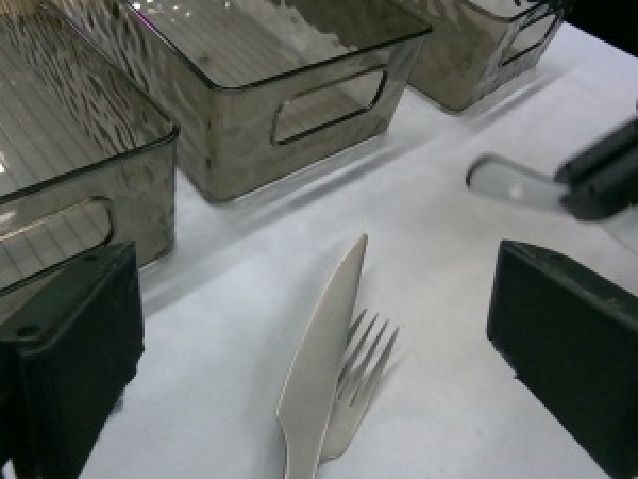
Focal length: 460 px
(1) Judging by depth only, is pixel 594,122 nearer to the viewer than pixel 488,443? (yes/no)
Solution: no
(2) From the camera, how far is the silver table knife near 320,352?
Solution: Around 19 centimetres.
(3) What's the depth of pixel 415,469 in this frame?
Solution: Around 19 centimetres.
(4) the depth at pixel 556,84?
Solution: About 43 centimetres from the camera.
